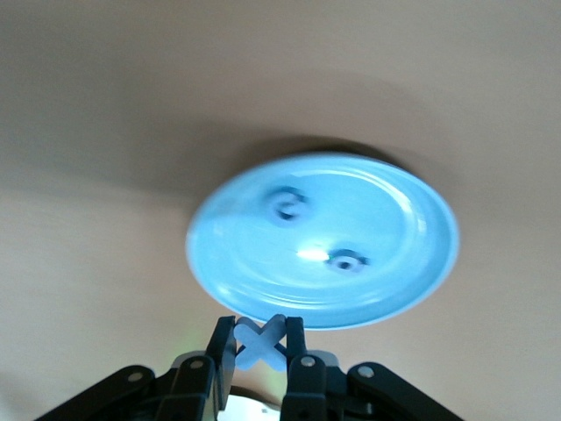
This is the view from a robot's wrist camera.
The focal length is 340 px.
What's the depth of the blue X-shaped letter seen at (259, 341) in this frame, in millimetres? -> approx. 149 mm
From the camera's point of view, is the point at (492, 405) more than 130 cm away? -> nope
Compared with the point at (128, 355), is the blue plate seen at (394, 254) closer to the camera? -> yep
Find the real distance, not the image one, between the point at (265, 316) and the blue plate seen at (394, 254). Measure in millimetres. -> approx. 130 mm
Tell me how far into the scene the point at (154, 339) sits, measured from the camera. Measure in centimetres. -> approx. 39.8 cm
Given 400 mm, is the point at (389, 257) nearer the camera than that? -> yep
